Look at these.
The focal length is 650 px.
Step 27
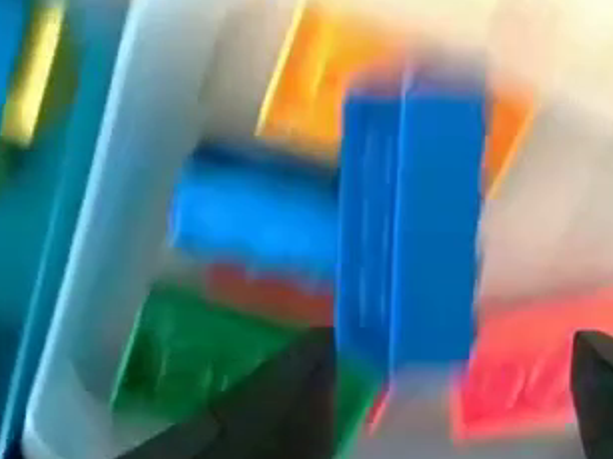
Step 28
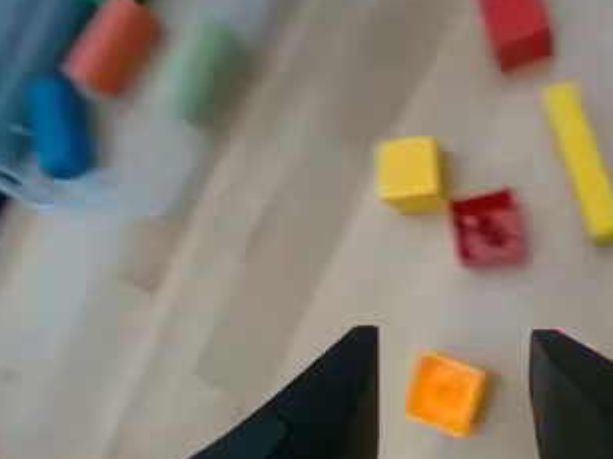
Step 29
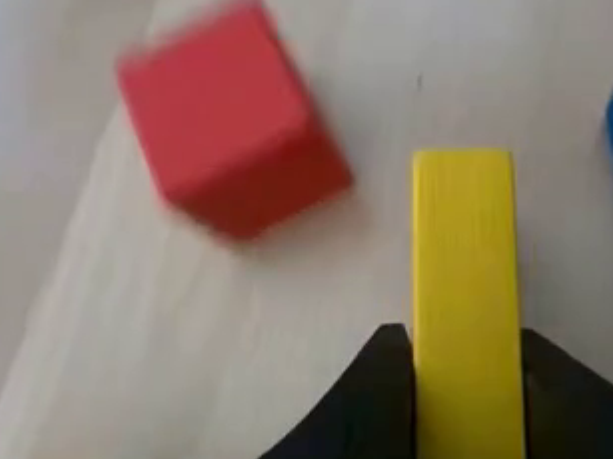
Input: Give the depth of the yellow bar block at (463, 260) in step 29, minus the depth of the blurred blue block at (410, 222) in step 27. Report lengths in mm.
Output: -40
